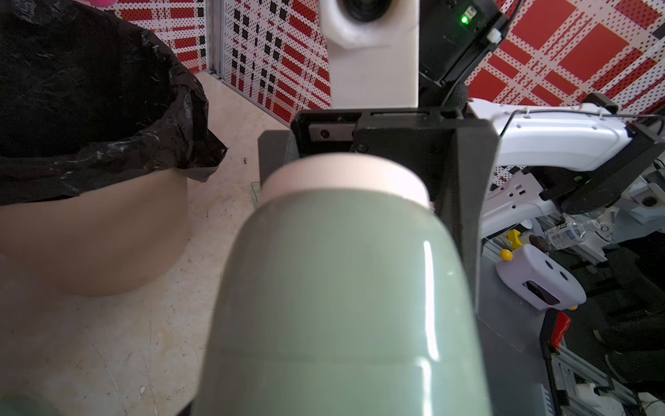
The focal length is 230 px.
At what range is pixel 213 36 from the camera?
0.72 metres

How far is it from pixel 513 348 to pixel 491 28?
71.8cm

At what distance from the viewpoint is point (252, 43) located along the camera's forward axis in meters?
0.71

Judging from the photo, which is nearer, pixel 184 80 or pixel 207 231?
pixel 184 80

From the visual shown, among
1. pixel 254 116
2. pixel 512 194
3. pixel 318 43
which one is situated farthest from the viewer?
pixel 254 116

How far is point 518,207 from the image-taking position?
0.37 metres

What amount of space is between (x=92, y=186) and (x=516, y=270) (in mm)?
892

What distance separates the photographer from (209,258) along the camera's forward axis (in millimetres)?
436

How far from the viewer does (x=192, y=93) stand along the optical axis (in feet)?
0.83

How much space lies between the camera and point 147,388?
1.038 ft

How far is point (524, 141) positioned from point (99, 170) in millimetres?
398

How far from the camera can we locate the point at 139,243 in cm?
29.6

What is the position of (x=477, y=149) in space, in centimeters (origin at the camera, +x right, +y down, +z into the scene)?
(6.2, -2.3, 10.2)

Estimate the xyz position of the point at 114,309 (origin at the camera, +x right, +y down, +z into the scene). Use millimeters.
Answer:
(-331, 144, 347)

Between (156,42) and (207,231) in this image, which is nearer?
(156,42)

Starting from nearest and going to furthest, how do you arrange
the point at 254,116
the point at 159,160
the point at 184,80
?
1. the point at 159,160
2. the point at 184,80
3. the point at 254,116

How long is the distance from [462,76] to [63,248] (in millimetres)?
407

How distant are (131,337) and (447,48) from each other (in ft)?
1.65

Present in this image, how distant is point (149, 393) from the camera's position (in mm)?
315

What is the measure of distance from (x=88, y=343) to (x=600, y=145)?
687 millimetres

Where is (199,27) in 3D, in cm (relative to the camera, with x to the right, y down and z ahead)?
(-39.8, -48.3, 67.6)

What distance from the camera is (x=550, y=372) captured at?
0.59 meters

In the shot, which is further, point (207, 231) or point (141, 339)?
point (207, 231)
